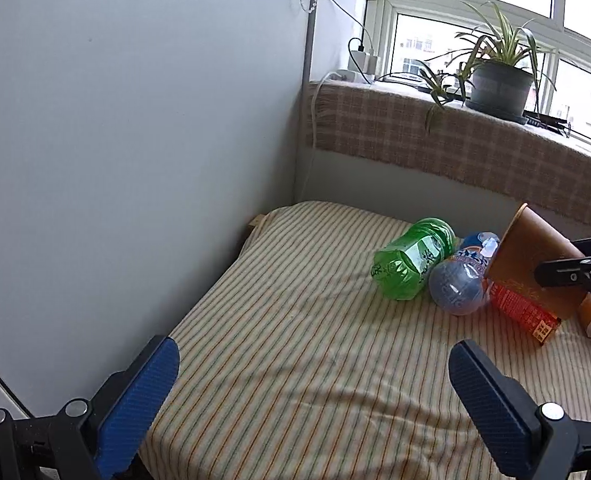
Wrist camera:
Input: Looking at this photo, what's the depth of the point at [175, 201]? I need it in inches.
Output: Approximately 13.7 in.
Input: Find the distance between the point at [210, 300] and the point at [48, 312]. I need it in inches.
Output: Approximately 6.5 in.
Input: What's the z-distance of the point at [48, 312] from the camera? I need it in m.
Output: Approximately 0.213 m.
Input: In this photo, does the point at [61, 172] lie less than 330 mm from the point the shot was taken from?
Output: Yes.
